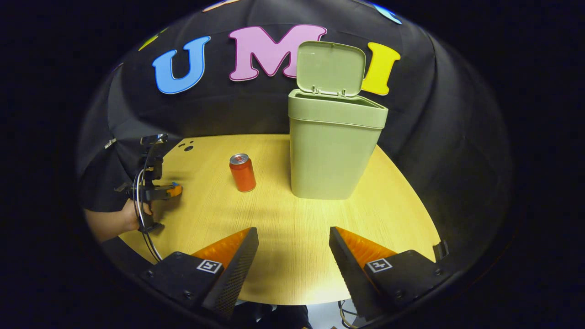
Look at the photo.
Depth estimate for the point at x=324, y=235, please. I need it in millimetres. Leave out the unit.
313
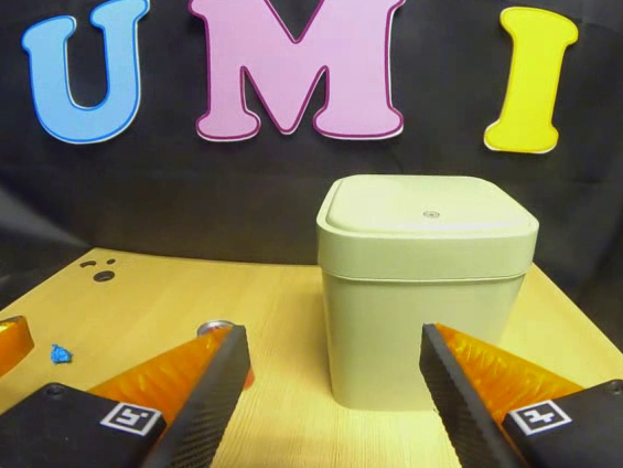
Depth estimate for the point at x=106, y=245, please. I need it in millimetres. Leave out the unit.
815
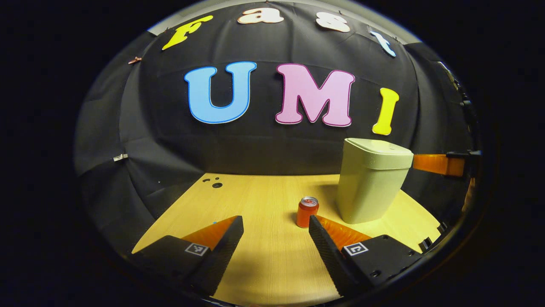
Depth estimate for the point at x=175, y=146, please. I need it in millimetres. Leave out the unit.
612
